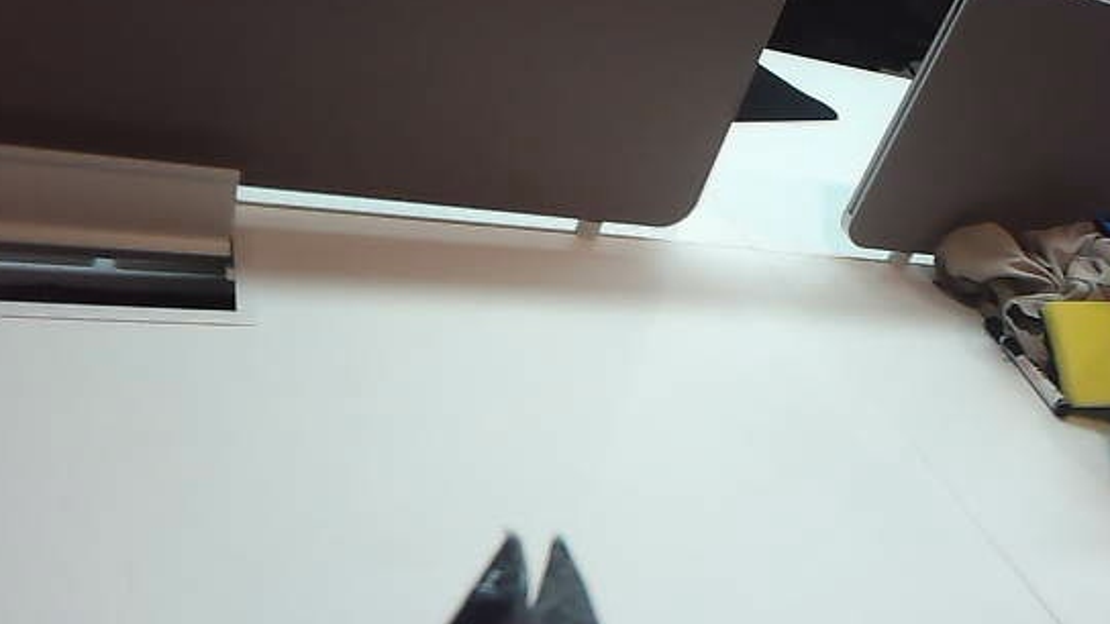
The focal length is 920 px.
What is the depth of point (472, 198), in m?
0.81
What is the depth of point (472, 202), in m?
0.81
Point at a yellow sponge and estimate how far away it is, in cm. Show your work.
Pixel: (1084, 329)
Endpoints: (1078, 301), (1105, 406)
Size in the image = √((1105 − 1078)² + (406 − 301)²) = 108 px
Physical size ≈ 10.3 cm
Distance = focal length × physical size ÷ size in the image = 920 × 10.3 ÷ 108 = 87.7 cm
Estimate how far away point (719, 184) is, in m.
1.10
